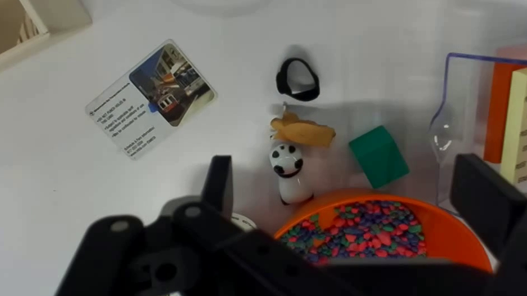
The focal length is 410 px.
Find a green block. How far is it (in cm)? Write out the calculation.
Position in the image: (375, 148)
Endpoints: (366, 133), (392, 181)
Apparent size = √((392 - 366)² + (181 - 133)²) = 55 px
Real size ≈ 3.9 cm
Depth = focal length × real size / apparent size = 410 × 3.9 / 55 = 29.1 cm
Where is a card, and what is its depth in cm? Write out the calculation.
Position in the image: (155, 98)
Endpoints: (109, 136), (193, 66)
Apparent size = √((193 - 109)² + (136 - 66)²) = 109 px
Real size ≈ 8.5 cm
Depth = focal length × real size / apparent size = 410 × 8.5 / 109 = 32.0 cm
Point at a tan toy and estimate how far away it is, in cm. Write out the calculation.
Position in the image: (300, 132)
Endpoints: (270, 122), (333, 136)
Apparent size = √((333 - 270)² + (136 - 122)²) = 65 px
Real size ≈ 4.7 cm
Depth = focal length × real size / apparent size = 410 × 4.7 / 65 = 29.6 cm
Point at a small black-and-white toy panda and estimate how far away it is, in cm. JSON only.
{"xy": [285, 154], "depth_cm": 30.1}
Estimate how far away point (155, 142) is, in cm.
31.4
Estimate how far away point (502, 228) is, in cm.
12.7
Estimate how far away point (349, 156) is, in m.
0.320
